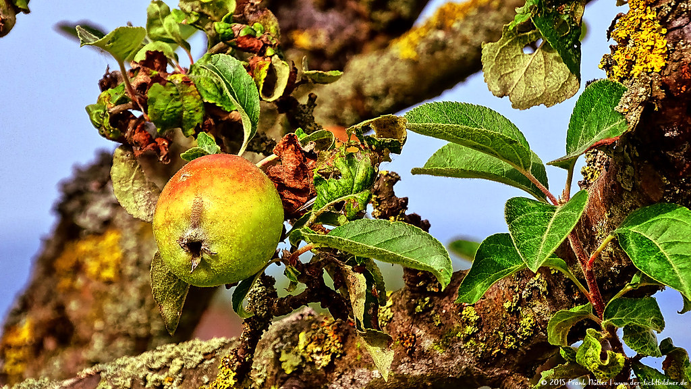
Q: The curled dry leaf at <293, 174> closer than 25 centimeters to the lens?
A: No
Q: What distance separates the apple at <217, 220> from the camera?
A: Maybe 38.4 centimeters.
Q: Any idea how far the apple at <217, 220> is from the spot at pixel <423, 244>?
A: Best guess: 8.9 centimeters.
